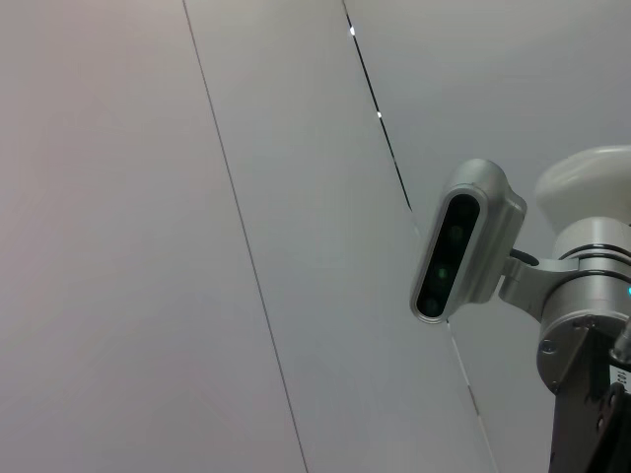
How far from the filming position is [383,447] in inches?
28.44

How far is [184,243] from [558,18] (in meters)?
0.647

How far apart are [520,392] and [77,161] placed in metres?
0.737

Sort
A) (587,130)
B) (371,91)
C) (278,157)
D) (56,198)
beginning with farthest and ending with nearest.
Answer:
(371,91) → (587,130) → (278,157) → (56,198)

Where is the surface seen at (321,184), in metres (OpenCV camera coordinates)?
(0.017, -0.073, 0.804)

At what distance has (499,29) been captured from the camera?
2.982 ft

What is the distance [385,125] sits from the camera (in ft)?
3.353

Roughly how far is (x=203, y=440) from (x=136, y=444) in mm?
67

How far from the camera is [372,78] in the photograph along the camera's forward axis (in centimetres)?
102.7

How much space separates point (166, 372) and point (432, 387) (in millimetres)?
482

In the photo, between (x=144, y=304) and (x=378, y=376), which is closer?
(x=144, y=304)

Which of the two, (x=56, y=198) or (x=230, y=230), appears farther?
(x=230, y=230)

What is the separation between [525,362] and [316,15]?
2.070ft

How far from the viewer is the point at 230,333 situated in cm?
57.9

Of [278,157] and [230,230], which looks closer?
[230,230]

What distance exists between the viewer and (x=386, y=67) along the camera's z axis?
1.009 metres

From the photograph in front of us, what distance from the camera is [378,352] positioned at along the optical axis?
0.783 meters

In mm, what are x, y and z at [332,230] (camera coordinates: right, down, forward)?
(31, -12, 788)

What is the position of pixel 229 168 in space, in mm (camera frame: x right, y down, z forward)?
(-87, -78, 658)

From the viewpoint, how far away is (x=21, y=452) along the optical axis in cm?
39.8

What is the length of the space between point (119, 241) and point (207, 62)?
274mm

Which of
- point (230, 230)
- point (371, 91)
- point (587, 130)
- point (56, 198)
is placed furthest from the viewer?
point (371, 91)

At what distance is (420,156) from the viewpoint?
99.2cm
